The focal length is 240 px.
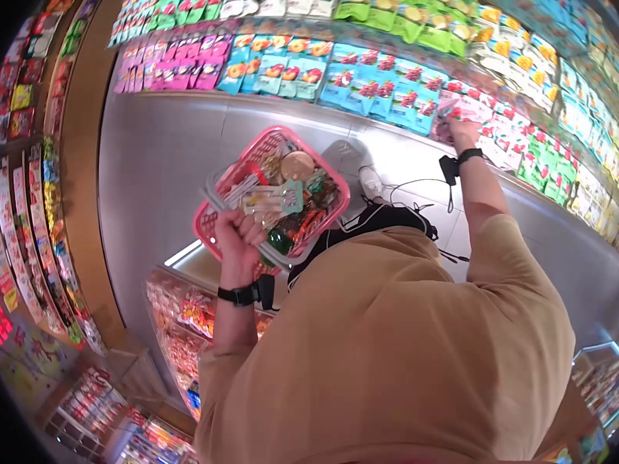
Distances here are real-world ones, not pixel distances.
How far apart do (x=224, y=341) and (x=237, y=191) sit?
0.400 metres

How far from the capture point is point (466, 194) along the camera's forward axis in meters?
0.392

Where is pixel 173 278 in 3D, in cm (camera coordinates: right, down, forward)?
(-72.9, 25.5, 110.6)

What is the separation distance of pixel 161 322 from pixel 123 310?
6.008 ft

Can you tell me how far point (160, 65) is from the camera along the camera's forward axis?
653 mm

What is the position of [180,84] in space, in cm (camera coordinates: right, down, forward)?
(-48.3, -52.2, 64.8)

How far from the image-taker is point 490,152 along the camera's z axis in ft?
1.798

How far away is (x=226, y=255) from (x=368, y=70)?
61.1 centimetres

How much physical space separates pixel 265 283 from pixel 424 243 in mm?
355

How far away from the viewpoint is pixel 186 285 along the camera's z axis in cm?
111.6

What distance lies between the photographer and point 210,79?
2.069ft

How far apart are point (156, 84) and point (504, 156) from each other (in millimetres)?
1301

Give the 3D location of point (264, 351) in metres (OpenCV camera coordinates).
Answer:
(-0.061, 0.158, 0.283)

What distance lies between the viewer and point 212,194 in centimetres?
44.7

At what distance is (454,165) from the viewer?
0.466m

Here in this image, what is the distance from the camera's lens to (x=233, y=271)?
1.376 ft

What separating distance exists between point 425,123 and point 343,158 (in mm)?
761

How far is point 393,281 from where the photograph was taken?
29.9cm
